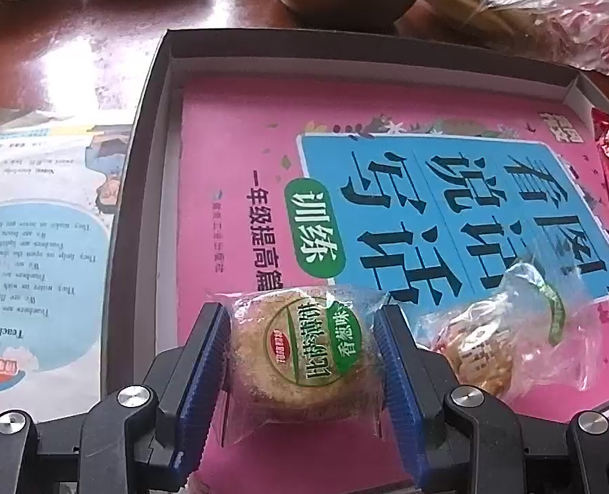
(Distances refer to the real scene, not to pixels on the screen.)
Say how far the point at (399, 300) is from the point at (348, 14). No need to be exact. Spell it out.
twenty-four centimetres
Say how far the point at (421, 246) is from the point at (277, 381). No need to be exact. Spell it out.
ten centimetres
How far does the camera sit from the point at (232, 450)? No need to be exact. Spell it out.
twelve centimetres
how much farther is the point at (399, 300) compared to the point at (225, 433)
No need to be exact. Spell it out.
four centimetres
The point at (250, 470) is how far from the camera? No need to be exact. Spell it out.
twelve centimetres
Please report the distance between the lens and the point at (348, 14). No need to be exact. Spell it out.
twenty-nine centimetres
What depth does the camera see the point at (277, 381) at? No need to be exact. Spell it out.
ten centimetres
